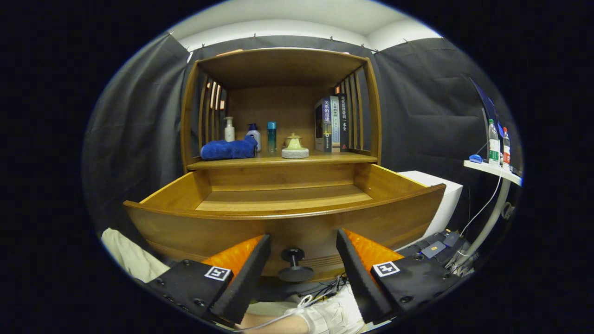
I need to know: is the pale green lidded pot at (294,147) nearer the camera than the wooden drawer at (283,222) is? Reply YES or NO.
NO.
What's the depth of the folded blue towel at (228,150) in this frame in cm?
41.6
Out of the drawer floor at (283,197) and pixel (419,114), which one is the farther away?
pixel (419,114)
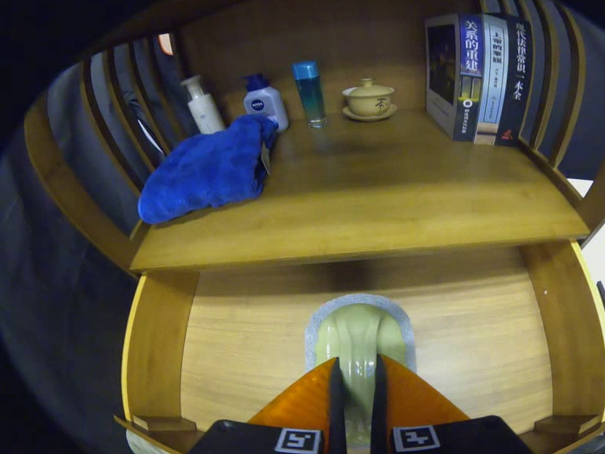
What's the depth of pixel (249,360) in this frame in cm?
28.0
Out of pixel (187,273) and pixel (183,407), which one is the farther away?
pixel (187,273)
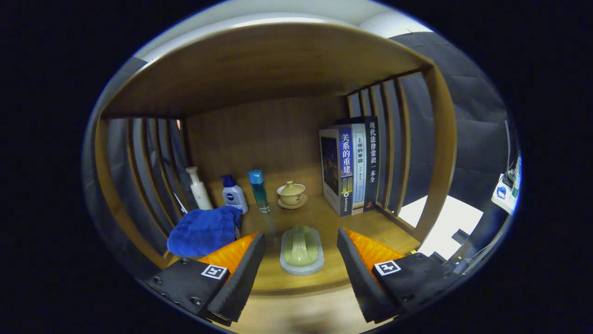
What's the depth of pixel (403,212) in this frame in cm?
28.4
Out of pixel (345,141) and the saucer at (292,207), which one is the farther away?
saucer at (292,207)
